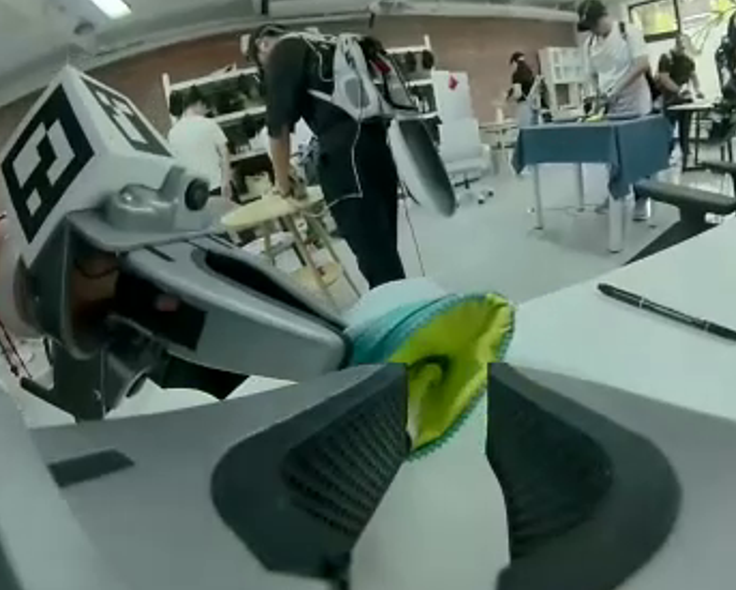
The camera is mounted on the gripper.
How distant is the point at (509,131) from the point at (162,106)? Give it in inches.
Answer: About 175.5 in.
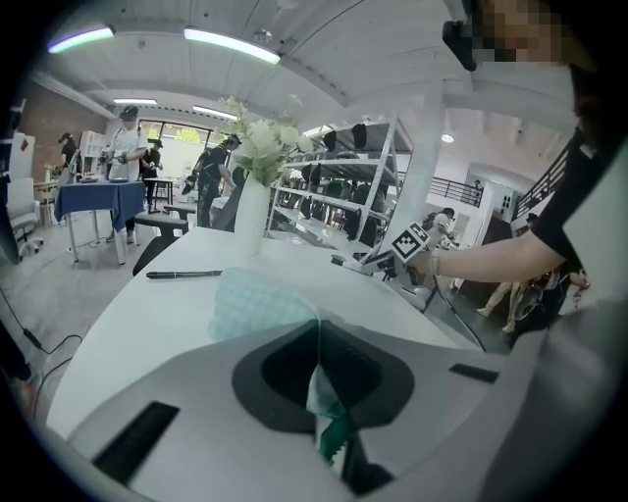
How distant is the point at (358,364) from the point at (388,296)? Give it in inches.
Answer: About 13.8 in.
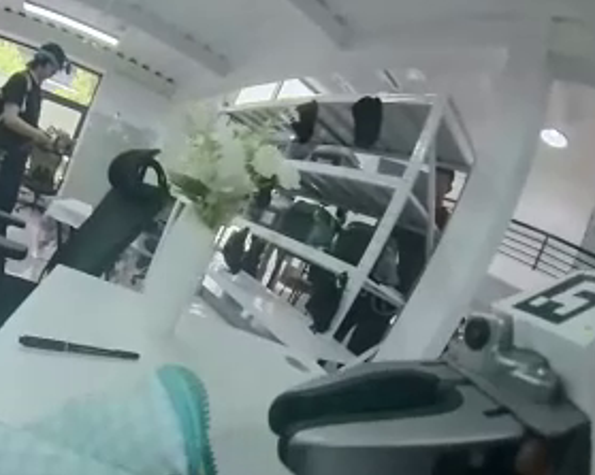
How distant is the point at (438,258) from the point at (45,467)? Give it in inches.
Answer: About 71.4 in.
